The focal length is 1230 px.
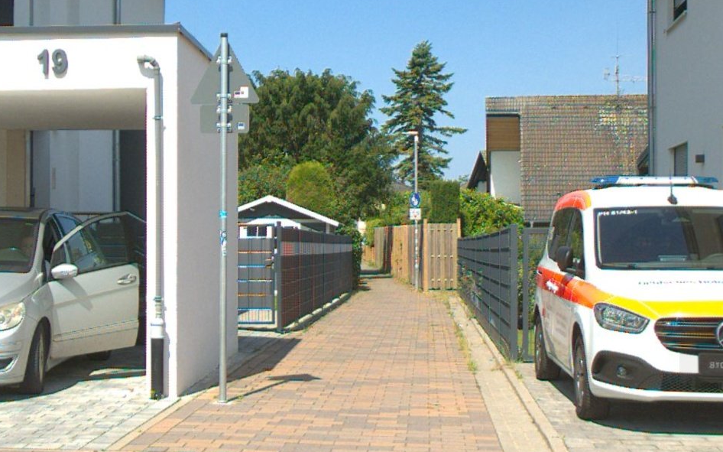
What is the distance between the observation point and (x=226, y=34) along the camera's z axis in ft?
33.6

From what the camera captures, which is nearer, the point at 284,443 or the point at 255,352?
the point at 284,443

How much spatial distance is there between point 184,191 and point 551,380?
3.97m

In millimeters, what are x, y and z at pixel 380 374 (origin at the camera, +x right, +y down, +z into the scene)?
(183, 1447, 12710)

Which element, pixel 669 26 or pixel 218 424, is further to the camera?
pixel 669 26

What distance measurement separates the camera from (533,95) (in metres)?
62.6

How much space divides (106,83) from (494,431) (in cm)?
435

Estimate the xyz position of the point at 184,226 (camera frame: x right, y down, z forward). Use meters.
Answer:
(-1.56, 0.00, 10.77)

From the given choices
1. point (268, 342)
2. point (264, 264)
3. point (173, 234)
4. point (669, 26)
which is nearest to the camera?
point (173, 234)

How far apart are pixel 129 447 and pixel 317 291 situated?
15.7 metres

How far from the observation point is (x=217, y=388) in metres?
11.2

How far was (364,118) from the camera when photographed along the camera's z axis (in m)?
46.7

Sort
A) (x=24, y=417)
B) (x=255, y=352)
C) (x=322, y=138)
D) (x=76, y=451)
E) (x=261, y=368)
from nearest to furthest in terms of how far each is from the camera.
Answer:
(x=76, y=451)
(x=24, y=417)
(x=261, y=368)
(x=255, y=352)
(x=322, y=138)

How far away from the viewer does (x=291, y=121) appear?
45.6 metres

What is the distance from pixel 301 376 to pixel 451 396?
6.20 feet

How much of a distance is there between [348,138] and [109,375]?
3646 centimetres

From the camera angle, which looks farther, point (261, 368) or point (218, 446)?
point (261, 368)

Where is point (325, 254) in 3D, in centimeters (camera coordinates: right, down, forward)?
(-75, 56, 2569)

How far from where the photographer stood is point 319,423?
30.2 ft

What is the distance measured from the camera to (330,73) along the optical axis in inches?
1842

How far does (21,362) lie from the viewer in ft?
32.8

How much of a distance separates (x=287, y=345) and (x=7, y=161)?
4.21m

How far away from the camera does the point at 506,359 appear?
549 inches
